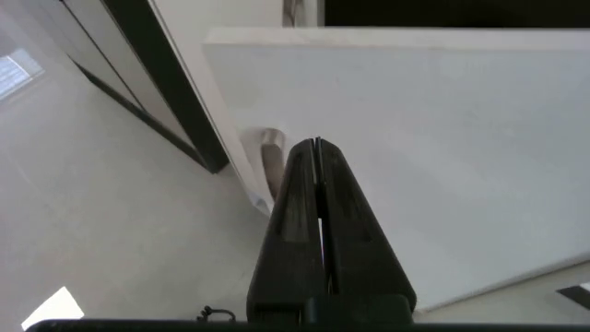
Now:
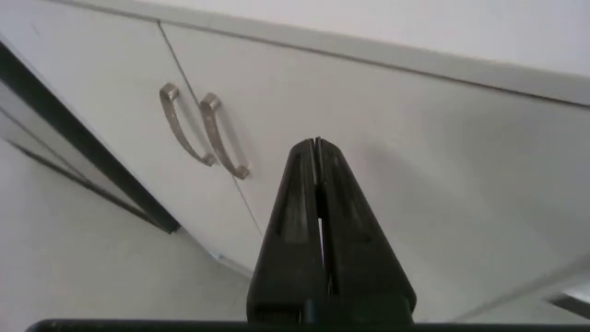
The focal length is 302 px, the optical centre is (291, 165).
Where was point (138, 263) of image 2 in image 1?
[181, 196]
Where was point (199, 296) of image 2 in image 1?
[233, 236]
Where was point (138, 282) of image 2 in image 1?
[179, 213]
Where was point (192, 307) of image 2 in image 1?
[225, 244]
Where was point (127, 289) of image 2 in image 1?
[168, 217]
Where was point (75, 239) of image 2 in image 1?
[126, 165]
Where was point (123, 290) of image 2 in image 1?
[164, 217]
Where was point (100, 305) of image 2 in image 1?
[143, 227]
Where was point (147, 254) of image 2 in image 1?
[189, 189]
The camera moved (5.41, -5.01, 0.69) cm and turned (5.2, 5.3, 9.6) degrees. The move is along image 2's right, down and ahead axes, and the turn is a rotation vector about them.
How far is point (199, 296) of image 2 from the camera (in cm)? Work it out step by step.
Same point in image 1: (233, 236)
Lens distortion: small
Corrected for the turn = (233, 236) rotated by (-5.2, -5.3, -9.6) degrees = (217, 279)
Parallax in x = 217 - 199 = 18 px
Pixels from centre = 217 - 291 = -74 px
Depth = (focal length × move right - pixels from centre × move ahead) / parallax = (302 × 5.41 - (-74) × 0.69) / 18 = (1633.82 - (-51.06)) / 18 = 1684.88 / 18 = 93.6 cm
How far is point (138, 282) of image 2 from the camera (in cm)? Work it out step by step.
Same point in image 1: (179, 213)
Lens distortion: small
Corrected for the turn = (179, 213) rotated by (-5.2, -5.3, -9.6) degrees = (156, 266)
Parallax in x = 156 - 138 = 18 px
Pixels from centre = 156 - 291 = -135 px
Depth = (focal length × move right - pixels from centre × move ahead) / parallax = (302 × 5.41 - (-135) × 0.69) / 18 = (1633.82 - (-93.15)) / 18 = 1726.97 / 18 = 95.9 cm
